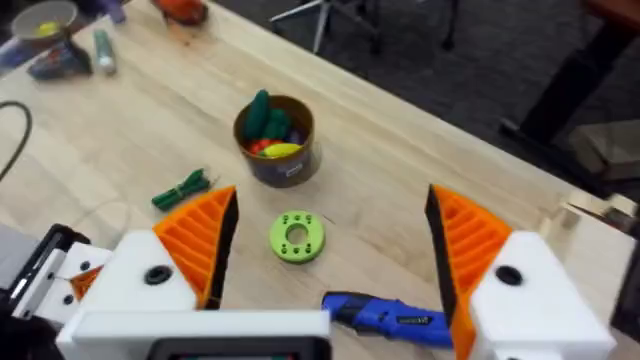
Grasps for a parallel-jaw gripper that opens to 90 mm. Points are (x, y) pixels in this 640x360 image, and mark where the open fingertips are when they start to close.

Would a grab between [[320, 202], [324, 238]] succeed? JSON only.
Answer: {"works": false, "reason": "finger_hits_object"}

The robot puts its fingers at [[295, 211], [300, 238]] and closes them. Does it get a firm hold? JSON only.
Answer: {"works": true}

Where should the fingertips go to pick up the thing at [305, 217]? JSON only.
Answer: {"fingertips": [[299, 238], [329, 232]]}

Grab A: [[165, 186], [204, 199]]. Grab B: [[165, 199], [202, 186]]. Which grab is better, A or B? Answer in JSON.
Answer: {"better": "A", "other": "too_narrow"}

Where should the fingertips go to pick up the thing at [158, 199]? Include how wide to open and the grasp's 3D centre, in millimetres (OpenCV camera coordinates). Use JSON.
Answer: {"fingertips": [[175, 181], [194, 205]], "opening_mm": 66, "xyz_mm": [-251, 34, 655]}

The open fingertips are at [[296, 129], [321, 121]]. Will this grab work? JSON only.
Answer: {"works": true}

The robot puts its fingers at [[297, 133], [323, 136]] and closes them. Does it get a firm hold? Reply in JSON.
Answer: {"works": true}

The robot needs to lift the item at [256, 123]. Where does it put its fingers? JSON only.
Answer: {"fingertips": [[230, 149], [281, 148]]}

